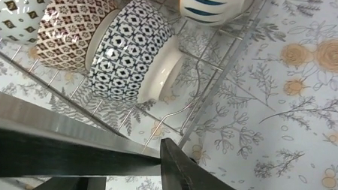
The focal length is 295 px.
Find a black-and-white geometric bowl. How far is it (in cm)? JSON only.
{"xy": [129, 47], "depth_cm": 25.2}
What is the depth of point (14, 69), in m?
0.459
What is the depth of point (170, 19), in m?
0.393
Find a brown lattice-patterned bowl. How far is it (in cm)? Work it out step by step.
Position in the image: (73, 19)
Edge pixels: (46, 8), (93, 32)
Size in pixels = √((93 − 46)² + (32 − 8)²) = 53 px
Actual size ≈ 5.0 cm
Distance = focal length × actual size ÷ size in pixels = 295 × 5.0 ÷ 53 = 27.8 cm
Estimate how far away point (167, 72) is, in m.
0.269
